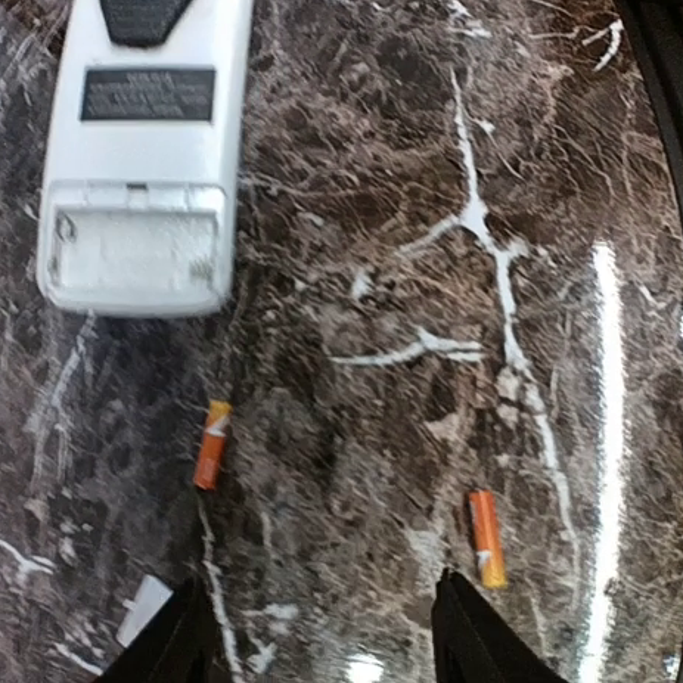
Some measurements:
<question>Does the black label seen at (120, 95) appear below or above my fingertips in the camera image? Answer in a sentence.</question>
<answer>In the camera image, the black label seen at (120, 95) is above the fingertips.</answer>
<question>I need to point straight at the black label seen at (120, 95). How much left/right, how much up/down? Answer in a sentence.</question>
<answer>In the plane normal to the approach direction, the tool must move to align with the black label seen at (120, 95) by 5.5 centimetres left and 9.7 centimetres up.</answer>
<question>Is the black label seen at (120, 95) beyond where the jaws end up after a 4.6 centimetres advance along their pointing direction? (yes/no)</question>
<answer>Yes</answer>
